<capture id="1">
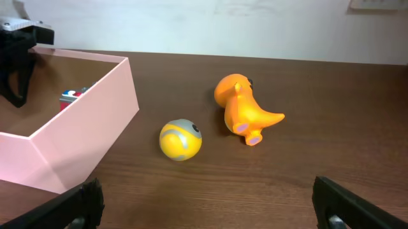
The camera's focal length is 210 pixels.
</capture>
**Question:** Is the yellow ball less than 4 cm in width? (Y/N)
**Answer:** N

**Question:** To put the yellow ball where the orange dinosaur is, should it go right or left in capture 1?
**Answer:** right

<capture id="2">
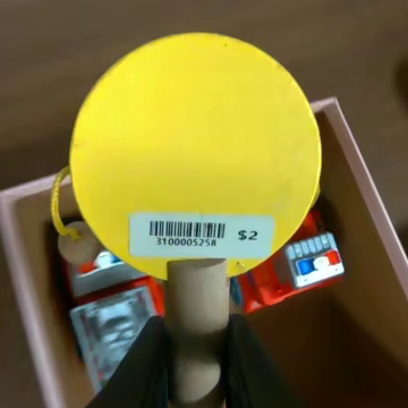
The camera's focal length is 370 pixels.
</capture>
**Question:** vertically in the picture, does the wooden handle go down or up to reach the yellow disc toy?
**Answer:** up

